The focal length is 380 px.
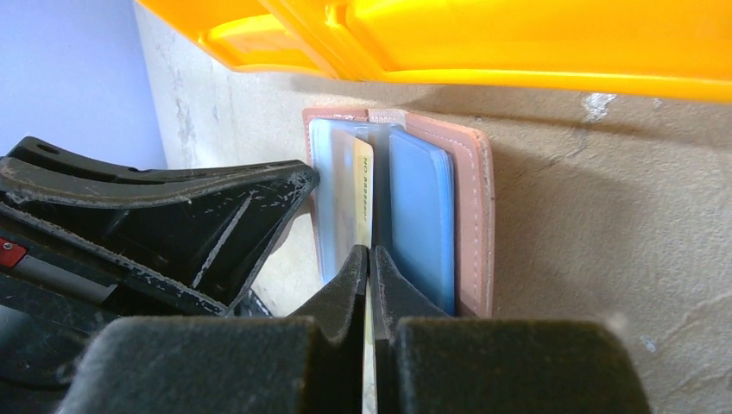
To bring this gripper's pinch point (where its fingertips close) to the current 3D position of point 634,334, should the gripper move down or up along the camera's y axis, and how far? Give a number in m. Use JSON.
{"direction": "down", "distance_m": 0.017}

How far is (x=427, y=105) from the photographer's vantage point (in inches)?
5.46

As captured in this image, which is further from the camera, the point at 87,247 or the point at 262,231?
the point at 262,231

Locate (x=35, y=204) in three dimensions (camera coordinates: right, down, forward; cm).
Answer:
(-11.2, -0.3, 12.2)

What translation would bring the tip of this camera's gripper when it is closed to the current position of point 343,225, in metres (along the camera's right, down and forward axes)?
(-0.012, -0.010, 0.025)

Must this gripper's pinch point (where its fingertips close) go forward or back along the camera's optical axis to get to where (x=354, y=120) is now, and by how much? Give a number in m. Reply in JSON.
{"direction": "forward", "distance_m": 0.019}

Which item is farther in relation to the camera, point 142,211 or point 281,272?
point 281,272

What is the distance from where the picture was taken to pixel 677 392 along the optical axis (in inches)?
3.75

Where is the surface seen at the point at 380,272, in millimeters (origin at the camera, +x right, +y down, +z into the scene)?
(2, 17, 110)

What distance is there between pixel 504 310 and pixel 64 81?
2.350 ft

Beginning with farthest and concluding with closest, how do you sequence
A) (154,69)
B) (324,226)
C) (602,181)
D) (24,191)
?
(154,69)
(324,226)
(24,191)
(602,181)

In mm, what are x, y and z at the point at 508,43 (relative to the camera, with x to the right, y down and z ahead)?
(25, -32, 70)

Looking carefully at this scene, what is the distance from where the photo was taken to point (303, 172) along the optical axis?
0.613 ft

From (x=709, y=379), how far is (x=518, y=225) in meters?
0.059

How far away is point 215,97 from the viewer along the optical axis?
33.6 centimetres

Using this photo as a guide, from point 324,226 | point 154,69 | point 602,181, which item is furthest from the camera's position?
point 154,69

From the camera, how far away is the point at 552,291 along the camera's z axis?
0.382 feet

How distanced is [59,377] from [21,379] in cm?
1.1

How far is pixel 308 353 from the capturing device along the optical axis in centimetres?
3.3

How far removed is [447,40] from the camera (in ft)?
0.261

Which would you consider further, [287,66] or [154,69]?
[154,69]

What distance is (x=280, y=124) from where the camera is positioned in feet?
0.799

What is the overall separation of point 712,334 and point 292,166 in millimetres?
164

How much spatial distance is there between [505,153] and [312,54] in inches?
2.63

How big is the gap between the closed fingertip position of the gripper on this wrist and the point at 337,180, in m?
0.042

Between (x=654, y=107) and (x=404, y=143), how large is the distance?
6.9cm

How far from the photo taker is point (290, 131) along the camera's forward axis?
23.4cm
